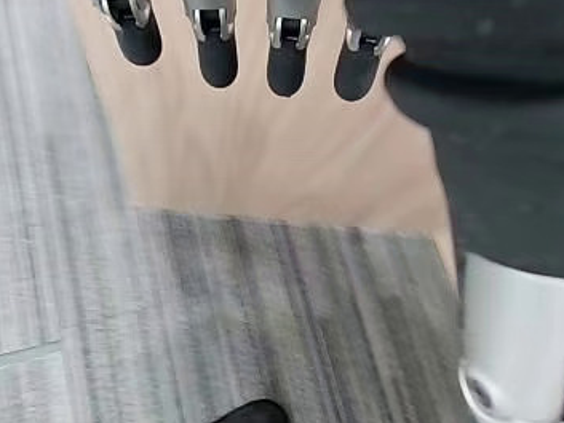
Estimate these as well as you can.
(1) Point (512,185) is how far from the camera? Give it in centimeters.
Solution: It's about 6.3 centimeters away.
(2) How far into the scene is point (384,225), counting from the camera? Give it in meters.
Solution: Somewhere near 0.675 meters.
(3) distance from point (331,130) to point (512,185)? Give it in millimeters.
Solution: Somewhere around 311 millimeters.
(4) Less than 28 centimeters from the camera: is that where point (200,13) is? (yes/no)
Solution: yes
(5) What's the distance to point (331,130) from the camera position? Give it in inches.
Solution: It's about 14.5 inches away.
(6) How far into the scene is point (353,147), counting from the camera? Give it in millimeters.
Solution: About 404 millimeters from the camera.
